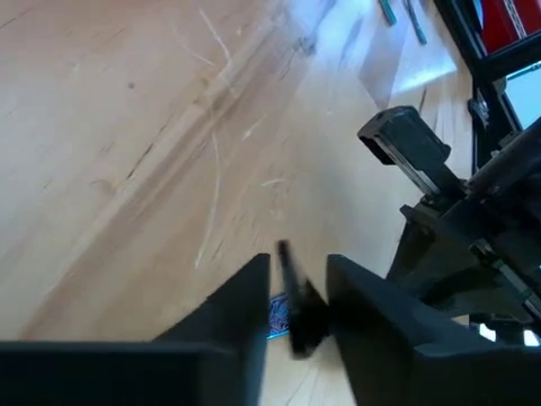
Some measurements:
distance from camera to the surface at (43, 126) (inches)	4.8
farther item, the surface at (3, 267) vs the surface at (150, 203)	surface at (150, 203)
the surface at (491, 177) to the surface at (44, 232) dist (inches)	8.1
the surface at (491, 177) distance from lens (inches)	7.6
spatial distance the surface at (3, 267) to the surface at (150, 203) (inches)	2.1
